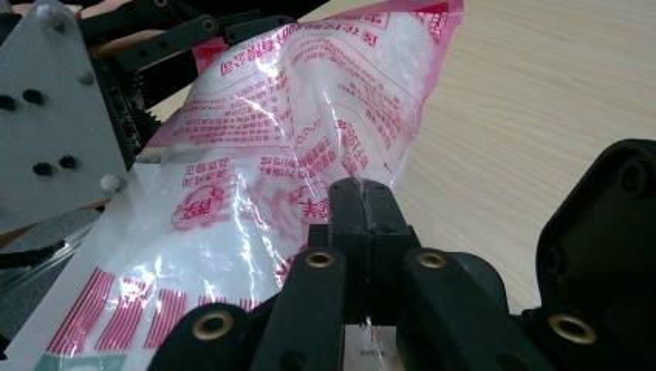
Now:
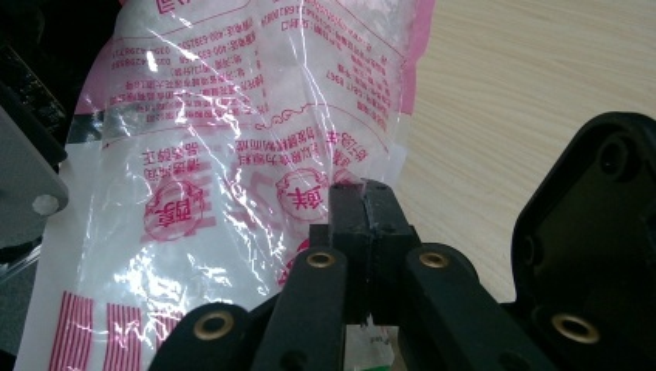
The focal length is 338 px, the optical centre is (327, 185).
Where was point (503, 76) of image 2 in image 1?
[521, 94]
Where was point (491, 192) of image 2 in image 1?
[510, 206]
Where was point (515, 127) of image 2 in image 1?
[534, 143]
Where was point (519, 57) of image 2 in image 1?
[536, 76]
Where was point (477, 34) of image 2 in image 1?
[495, 53]
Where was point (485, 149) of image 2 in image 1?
[504, 164]
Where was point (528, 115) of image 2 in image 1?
[546, 131]
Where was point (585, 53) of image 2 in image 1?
[602, 72]
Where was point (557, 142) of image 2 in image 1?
[576, 159]
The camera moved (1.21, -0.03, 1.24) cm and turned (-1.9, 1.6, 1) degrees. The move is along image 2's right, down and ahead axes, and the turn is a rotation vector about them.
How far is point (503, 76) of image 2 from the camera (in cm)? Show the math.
Match in image 1: (521, 94)
Lens distortion: small
Without the rotation = (521, 94) rotated by (1.9, -1.6, -1) degrees = (509, 80)
Parallax in x = 509 - 503 = 6 px, too small to triangulate
Depth: about 30.9 cm
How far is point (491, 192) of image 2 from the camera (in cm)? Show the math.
Match in image 1: (510, 206)
Lens distortion: small
Without the rotation = (510, 206) rotated by (1.9, -1.6, -1) degrees = (498, 191)
Parallax in x = 498 - 491 = 7 px, too small to triangulate
Depth: about 24.4 cm
